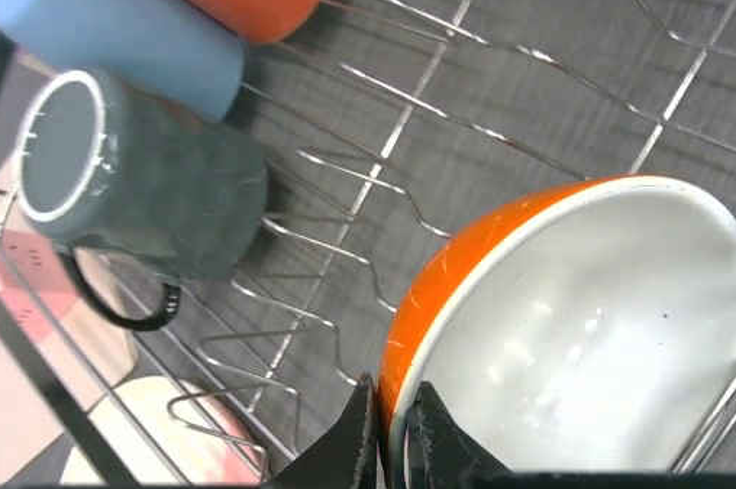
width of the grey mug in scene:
0.115 metres
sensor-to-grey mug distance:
0.235 metres
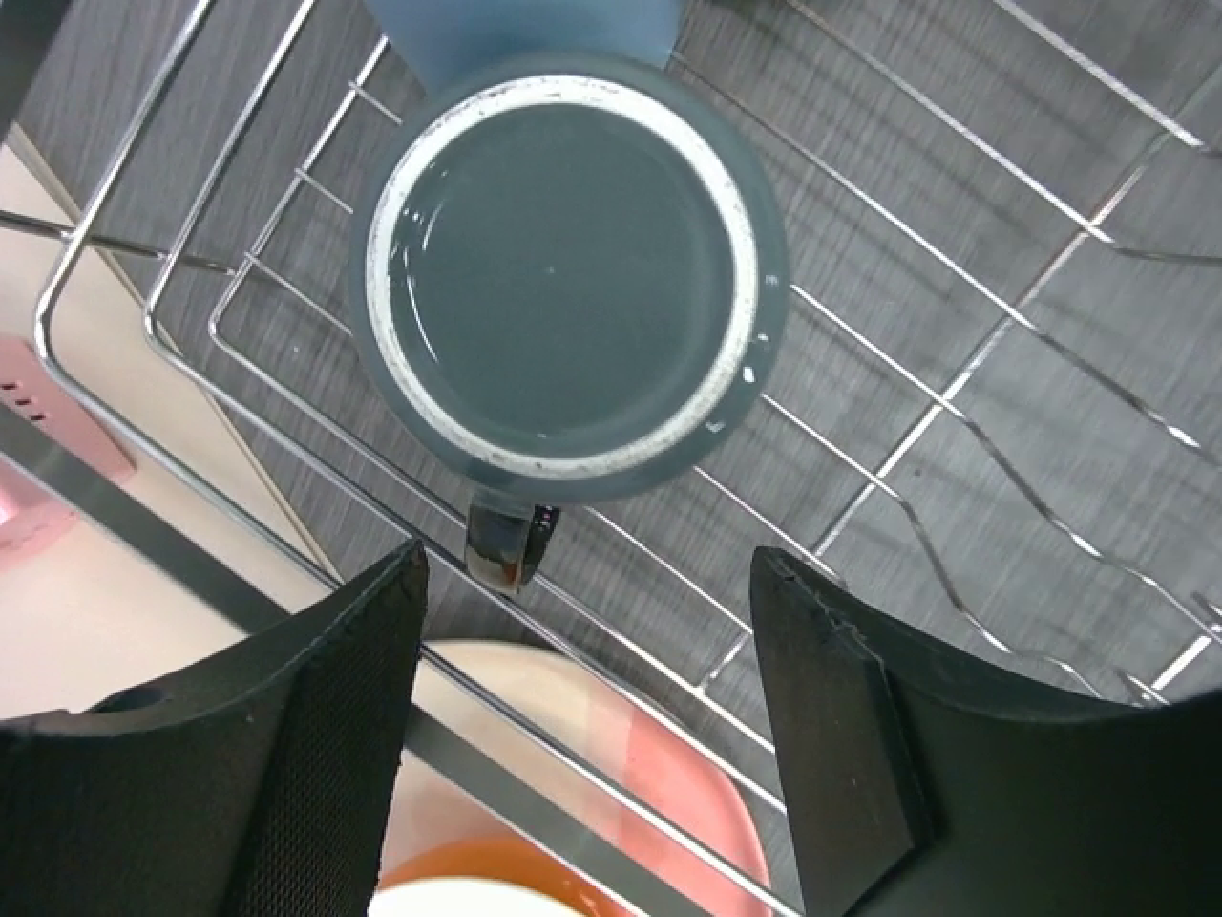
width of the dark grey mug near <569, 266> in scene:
0.078 metres
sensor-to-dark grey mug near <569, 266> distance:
0.132 metres
